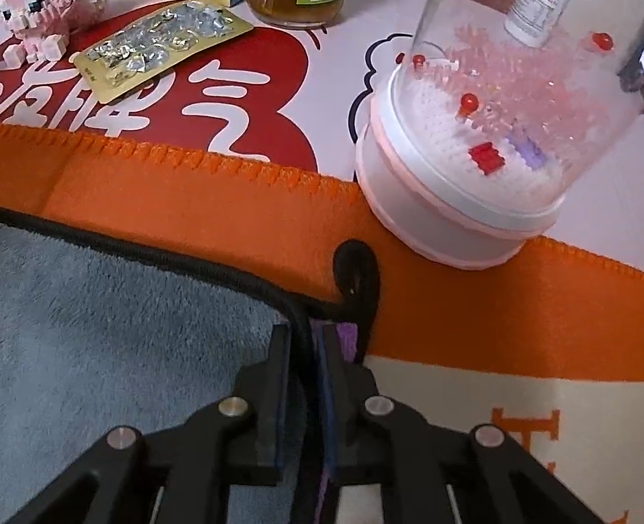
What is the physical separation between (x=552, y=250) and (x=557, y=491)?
168mm

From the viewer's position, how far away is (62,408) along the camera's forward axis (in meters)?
0.108

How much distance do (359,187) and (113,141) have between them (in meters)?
0.133

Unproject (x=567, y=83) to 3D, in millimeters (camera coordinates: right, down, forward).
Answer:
(83, -57, 89)

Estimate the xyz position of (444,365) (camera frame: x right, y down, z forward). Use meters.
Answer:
(0.053, 0.045, 0.147)

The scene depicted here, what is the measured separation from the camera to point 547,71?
0.292 feet

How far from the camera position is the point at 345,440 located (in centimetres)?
6.6

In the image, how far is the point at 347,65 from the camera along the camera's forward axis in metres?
0.210

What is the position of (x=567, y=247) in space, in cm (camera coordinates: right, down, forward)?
(14.8, -0.6, 18.2)

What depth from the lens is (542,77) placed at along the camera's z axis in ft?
0.300

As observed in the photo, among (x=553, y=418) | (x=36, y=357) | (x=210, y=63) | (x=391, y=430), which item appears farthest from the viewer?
(x=210, y=63)

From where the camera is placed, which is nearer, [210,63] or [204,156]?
[204,156]

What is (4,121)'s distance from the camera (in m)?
0.158

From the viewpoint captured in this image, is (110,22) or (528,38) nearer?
(528,38)

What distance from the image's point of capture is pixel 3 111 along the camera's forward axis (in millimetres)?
161

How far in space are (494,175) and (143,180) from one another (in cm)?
15.7

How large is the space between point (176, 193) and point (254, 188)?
0.037 meters

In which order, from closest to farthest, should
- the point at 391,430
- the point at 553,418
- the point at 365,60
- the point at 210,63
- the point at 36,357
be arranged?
the point at 391,430
the point at 36,357
the point at 553,418
the point at 210,63
the point at 365,60

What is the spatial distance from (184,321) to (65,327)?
5.3 centimetres

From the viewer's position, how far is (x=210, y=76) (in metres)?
0.190

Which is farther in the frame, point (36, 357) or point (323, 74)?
point (323, 74)

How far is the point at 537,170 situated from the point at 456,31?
0.062 metres

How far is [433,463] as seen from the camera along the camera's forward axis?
0.182ft
